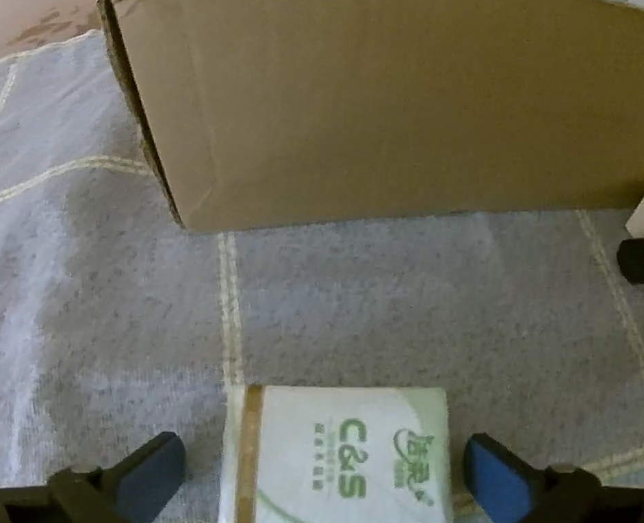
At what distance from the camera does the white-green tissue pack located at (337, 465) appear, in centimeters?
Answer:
It's roughly 12.8cm from the lens.
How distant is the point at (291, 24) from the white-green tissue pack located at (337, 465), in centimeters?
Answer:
Estimated: 11.5cm.
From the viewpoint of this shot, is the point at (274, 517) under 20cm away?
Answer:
yes
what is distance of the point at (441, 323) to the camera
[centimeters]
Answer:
17.5cm from the camera.
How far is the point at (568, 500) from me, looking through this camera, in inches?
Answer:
It's roughly 3.0in from the lens.
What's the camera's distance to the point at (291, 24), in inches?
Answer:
4.7in, roughly.
